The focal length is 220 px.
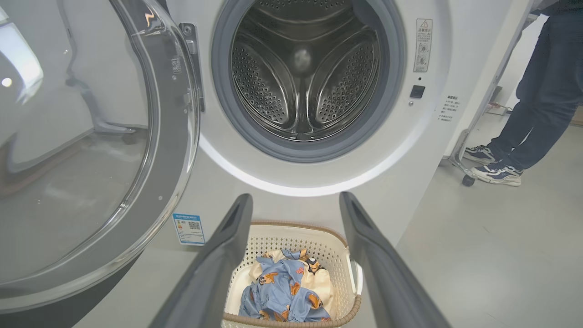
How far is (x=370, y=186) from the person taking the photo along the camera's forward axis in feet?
1.61

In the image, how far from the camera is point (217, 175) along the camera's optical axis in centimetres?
48.1

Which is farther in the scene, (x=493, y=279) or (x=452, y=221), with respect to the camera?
(x=452, y=221)

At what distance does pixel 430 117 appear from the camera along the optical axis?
16.36 inches

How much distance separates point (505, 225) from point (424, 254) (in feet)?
1.43

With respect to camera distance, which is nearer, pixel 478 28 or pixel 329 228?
pixel 478 28

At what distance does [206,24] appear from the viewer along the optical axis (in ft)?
1.15

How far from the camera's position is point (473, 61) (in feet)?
1.19

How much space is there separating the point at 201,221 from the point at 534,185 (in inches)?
62.35

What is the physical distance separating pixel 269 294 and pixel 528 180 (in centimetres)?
149.6

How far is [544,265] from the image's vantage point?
0.67 m

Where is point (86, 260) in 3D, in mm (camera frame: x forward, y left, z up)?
(163, 153, -78)

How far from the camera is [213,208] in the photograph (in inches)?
20.70

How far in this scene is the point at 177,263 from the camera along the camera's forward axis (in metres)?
0.56

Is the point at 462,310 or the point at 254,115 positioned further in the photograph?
the point at 462,310

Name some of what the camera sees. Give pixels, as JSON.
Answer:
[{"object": "washing machine door", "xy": [90, 159]}, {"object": "perforated steel drum", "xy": [300, 82]}]

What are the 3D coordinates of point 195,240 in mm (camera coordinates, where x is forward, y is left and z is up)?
(579, 247, -216)

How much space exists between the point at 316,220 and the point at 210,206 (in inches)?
9.75
